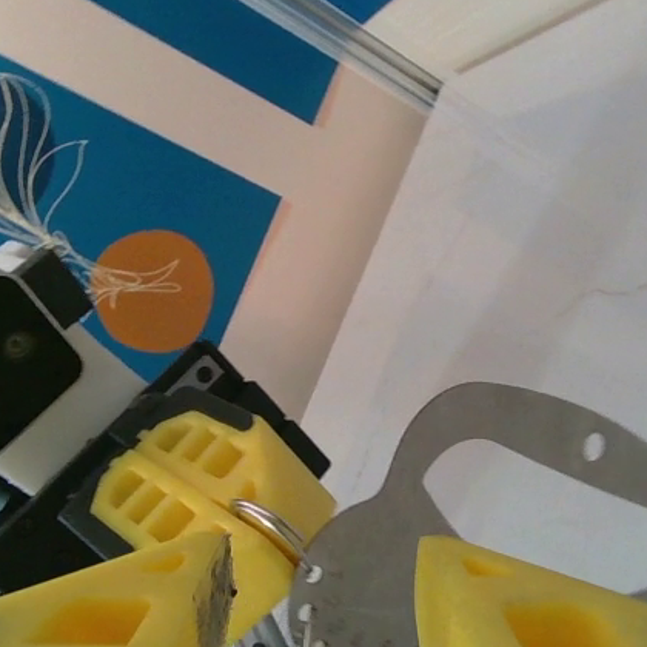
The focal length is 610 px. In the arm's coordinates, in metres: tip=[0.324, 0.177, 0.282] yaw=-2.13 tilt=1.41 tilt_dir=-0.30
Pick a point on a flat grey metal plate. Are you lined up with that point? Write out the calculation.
Flat grey metal plate: pixel (522, 447)
Going straight down, the gripper lands: right of the image
Error right in the image ~ -0.154 m
Error up in the image ~ 0.222 m
Image right, in the arm's axes = (cos(yaw), sin(yaw)) = (cos(-2.13), sin(-2.13)) = (-0.531, -0.848)
Image up, in the arm's axes = (-sin(yaw), cos(yaw)) = (0.848, -0.531)
Move = error right * image right + error up * image up = -0.154 * (-0.531, -0.848) + 0.222 * (0.848, -0.531) = (0.270, 0.013) m
Target = tip + move = (0.324, 0.177) + (0.270, 0.013) = (0.594, 0.190) m
Length of the move = sqrt(0.270**2 + 0.013**2) = 0.270 m
Lined up (within 0.02 m)? 0.270 >= 0.02, so no
